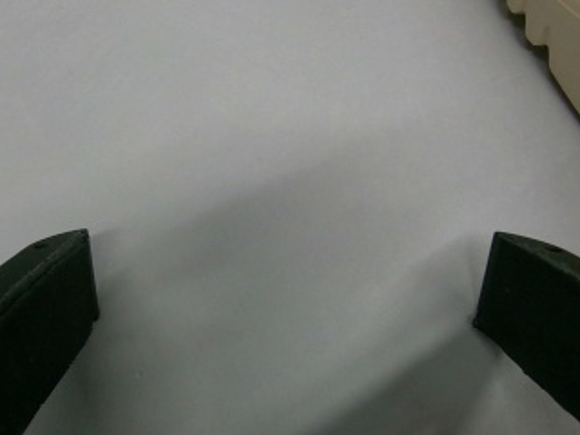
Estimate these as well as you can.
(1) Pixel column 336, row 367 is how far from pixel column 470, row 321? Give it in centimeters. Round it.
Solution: Around 4 centimeters.
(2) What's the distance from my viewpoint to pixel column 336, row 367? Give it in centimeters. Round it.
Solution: Around 10 centimeters.
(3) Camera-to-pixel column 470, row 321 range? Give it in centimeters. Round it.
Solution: Around 11 centimeters.
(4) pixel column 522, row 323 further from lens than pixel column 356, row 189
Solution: Nope.
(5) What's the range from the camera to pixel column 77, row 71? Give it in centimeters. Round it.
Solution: Around 13 centimeters.
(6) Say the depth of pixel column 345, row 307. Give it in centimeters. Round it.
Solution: Around 10 centimeters.
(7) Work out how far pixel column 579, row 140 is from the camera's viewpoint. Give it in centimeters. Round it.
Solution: Around 13 centimeters.
